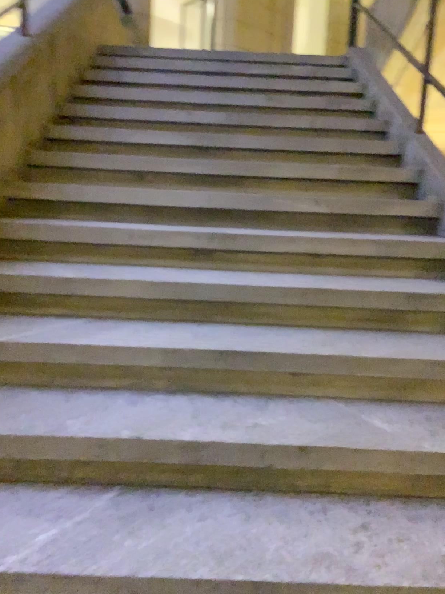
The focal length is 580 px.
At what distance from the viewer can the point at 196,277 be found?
6.71ft

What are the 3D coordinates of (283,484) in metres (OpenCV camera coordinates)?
(0.16, 0.49, 1.53)

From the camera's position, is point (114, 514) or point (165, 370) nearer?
point (114, 514)

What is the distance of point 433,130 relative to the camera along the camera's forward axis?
183 inches

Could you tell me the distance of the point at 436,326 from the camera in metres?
2.12

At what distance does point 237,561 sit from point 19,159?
2240 millimetres

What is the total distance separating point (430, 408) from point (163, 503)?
32.9 inches

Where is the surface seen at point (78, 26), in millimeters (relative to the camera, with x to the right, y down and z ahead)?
(-970, -1825, 3964)

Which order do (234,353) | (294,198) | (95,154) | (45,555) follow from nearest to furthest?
(45,555)
(234,353)
(294,198)
(95,154)

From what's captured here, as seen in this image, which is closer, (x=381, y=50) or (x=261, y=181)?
(x=261, y=181)

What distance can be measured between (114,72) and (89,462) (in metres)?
3.48

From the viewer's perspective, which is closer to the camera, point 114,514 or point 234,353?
point 114,514

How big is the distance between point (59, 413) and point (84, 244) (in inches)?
37.1

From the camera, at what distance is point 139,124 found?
3.52m

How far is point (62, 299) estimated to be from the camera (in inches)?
83.4

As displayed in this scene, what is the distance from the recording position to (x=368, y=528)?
1.38 meters

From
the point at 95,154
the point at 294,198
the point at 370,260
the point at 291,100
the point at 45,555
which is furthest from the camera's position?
the point at 291,100

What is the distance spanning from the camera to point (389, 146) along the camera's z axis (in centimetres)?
317

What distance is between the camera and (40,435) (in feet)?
4.77

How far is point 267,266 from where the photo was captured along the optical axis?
2.35 m

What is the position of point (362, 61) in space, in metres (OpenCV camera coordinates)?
(1.05, -1.76, 4.43)

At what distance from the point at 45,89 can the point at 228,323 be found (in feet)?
6.52

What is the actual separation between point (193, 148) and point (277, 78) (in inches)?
52.8
